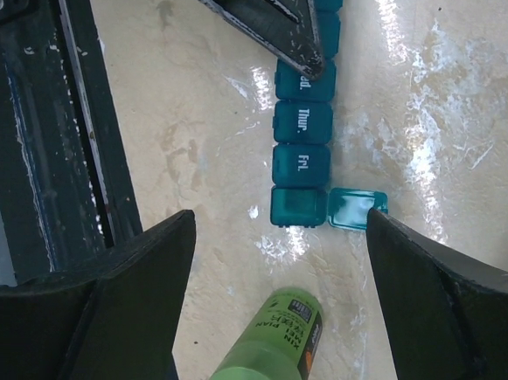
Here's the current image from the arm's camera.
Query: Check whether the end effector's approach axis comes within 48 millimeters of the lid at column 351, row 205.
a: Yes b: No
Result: b
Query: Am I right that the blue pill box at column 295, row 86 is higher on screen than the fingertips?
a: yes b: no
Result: a
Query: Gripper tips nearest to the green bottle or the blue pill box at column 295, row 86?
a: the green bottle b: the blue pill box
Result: a
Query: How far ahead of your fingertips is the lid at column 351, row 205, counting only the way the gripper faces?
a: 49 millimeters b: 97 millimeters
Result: a
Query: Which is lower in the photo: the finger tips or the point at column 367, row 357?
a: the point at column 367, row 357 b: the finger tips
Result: a
